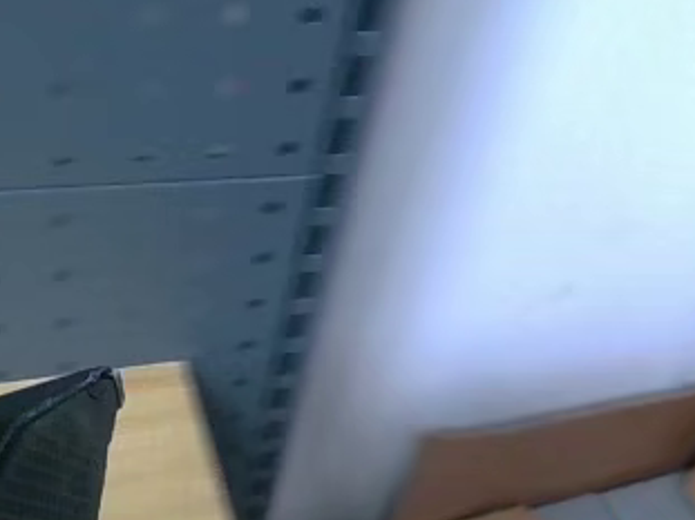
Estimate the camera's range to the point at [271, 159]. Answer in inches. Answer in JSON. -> {"result_in": 13.6}
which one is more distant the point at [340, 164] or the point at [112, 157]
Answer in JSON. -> {"result": "point at [340, 164]"}
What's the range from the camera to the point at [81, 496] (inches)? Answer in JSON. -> {"result_in": 3.5}
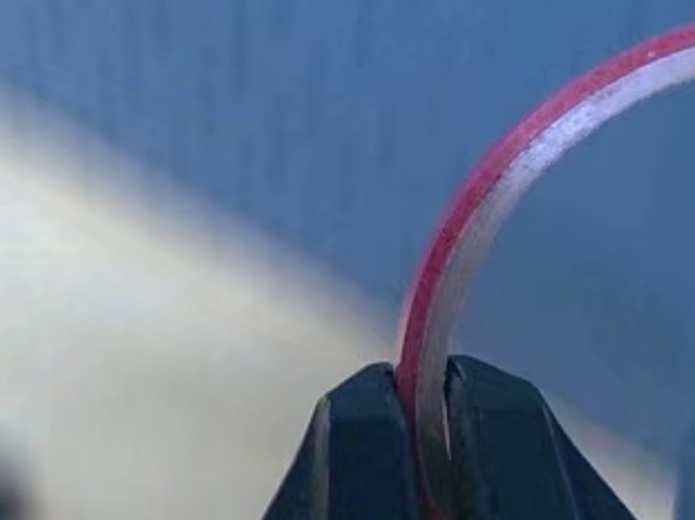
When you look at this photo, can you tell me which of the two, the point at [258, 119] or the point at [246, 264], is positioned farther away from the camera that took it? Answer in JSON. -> {"result": "point at [246, 264]"}
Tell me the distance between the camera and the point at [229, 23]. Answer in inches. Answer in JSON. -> {"result_in": 9.5}
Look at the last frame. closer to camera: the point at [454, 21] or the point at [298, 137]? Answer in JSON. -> {"result": "point at [454, 21]"}
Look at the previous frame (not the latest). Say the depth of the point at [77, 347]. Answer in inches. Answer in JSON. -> {"result_in": 15.1}
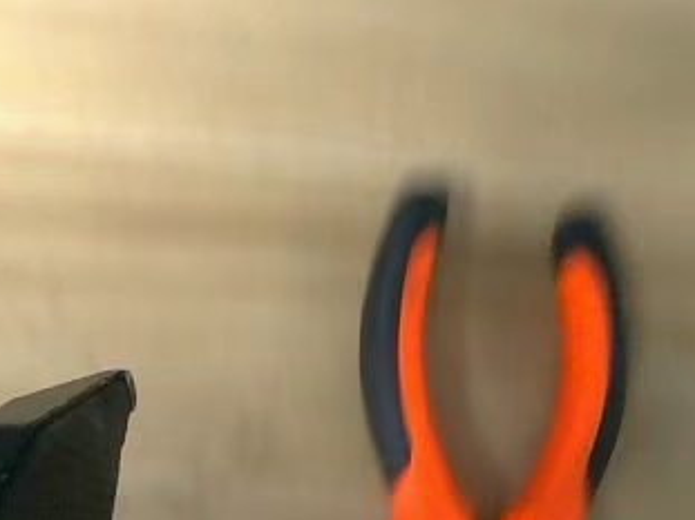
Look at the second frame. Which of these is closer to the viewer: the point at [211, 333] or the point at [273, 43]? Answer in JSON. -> {"result": "point at [273, 43]"}
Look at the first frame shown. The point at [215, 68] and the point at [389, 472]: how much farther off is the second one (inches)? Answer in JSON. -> {"result_in": 17.4}
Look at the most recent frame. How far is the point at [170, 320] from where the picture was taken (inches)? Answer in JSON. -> {"result_in": 7.9}
